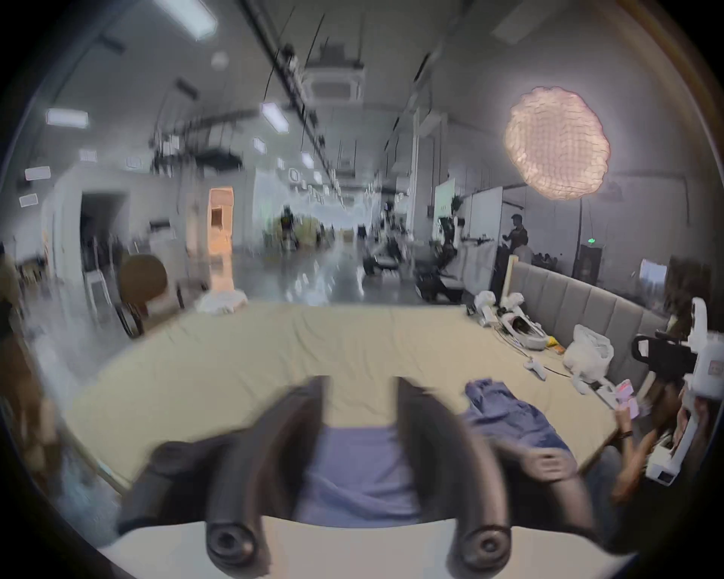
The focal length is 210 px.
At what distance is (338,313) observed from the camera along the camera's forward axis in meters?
1.09

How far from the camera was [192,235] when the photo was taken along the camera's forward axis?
5554 millimetres

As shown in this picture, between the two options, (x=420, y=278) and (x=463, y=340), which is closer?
(x=463, y=340)

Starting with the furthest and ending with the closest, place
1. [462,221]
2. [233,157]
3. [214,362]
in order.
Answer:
[233,157], [462,221], [214,362]

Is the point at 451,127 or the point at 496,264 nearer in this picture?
the point at 496,264

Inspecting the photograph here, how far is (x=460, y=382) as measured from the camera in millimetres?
599

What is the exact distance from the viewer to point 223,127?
4614 millimetres

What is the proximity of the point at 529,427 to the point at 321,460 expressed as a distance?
0.54m

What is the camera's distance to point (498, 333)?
3.144 ft

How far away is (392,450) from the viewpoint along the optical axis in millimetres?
364

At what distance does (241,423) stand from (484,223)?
11.840ft

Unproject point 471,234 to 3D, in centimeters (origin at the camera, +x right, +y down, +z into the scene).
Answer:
(188.9, -97.0, 333.7)

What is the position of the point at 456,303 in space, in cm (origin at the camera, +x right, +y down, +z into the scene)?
(138.0, 18.9, 293.6)

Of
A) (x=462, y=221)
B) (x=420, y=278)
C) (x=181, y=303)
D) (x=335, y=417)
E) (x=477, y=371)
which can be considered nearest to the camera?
(x=335, y=417)

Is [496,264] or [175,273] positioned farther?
[496,264]

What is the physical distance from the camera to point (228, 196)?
5.84 meters

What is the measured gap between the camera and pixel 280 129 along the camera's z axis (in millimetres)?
3808

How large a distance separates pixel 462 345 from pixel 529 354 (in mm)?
339

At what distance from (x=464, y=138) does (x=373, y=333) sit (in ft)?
25.09

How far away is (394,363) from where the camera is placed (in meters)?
0.69

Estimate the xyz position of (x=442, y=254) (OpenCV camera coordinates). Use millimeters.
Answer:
(1150, -514, 2914)

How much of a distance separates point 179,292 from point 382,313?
138.6 cm

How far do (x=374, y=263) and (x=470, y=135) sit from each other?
585.8 centimetres
